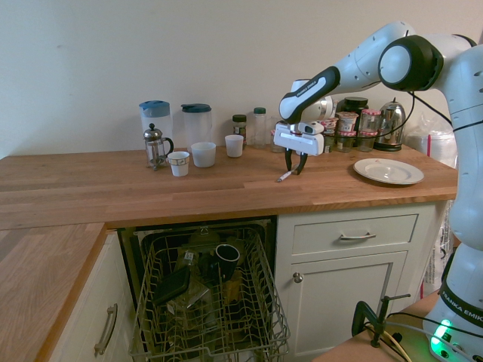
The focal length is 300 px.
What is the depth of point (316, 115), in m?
0.956
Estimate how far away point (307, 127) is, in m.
1.045
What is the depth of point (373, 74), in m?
0.724
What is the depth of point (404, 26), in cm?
65.7
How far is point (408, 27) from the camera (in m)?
0.658
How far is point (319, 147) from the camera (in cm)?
106.1
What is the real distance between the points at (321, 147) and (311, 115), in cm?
16.7
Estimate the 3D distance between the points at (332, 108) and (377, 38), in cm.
30.2
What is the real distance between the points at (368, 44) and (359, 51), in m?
0.028
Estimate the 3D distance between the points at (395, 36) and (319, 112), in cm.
32.9
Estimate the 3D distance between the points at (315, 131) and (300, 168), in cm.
16.6
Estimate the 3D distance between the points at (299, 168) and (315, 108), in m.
0.273
